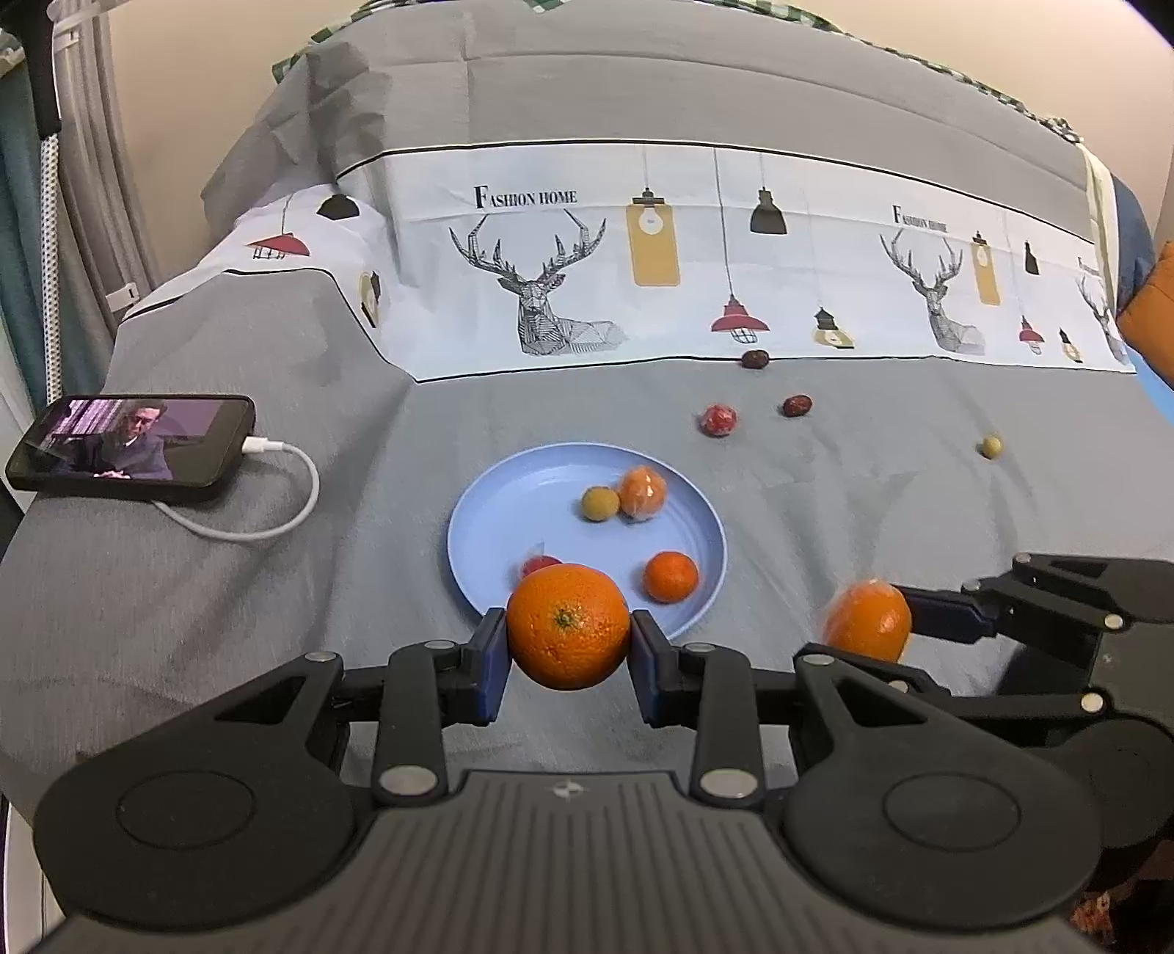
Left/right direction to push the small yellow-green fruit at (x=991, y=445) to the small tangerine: left.
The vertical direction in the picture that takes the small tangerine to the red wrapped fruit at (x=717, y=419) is up.
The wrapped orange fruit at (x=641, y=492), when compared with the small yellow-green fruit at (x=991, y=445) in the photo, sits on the left.
